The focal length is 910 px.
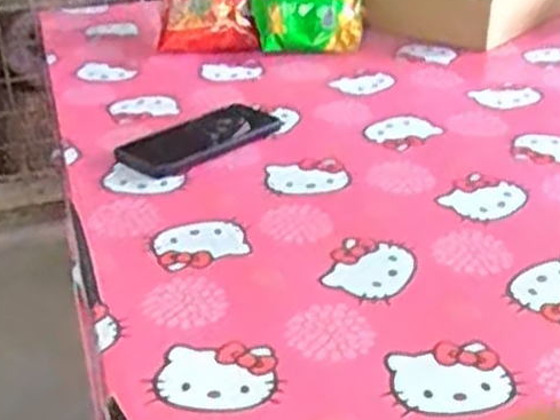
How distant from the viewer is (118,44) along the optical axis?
1.252 meters

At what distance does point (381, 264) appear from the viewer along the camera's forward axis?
72.3 cm

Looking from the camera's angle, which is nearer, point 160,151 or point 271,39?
point 160,151

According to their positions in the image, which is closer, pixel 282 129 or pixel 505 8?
pixel 282 129

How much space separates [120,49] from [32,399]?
2.534 feet

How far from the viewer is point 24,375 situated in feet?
5.515

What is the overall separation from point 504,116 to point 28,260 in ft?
3.061

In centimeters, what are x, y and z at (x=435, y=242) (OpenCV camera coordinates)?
(13.0, 2.7, 75.7)

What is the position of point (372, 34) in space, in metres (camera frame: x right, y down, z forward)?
(0.123, -0.231, 1.216)

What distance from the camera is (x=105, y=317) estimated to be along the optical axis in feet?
2.177

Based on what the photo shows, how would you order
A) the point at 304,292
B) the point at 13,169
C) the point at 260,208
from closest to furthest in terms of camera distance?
the point at 304,292
the point at 260,208
the point at 13,169

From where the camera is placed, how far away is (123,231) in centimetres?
78.9

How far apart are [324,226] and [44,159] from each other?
91.8 cm

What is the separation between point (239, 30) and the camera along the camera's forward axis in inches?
47.40

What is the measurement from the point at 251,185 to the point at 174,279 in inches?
6.82

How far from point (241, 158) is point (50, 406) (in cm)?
97.3

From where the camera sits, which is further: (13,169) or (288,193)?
(13,169)

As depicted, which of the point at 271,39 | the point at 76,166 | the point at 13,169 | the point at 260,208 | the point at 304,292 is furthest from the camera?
the point at 13,169

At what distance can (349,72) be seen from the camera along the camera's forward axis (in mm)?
1131

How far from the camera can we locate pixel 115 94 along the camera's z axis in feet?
3.561

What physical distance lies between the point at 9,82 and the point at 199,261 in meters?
0.897

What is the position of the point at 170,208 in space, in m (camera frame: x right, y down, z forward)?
(-0.099, -0.001, 0.832)

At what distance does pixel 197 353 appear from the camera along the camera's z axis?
0.629 metres
